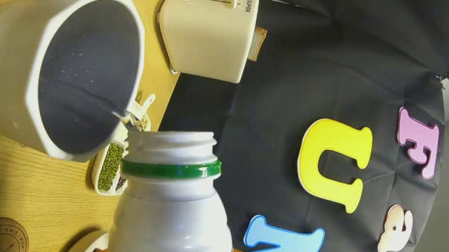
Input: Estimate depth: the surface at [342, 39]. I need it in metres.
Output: 0.903 m
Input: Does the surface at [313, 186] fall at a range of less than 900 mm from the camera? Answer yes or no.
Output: yes
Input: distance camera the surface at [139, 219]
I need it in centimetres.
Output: 7.6 cm
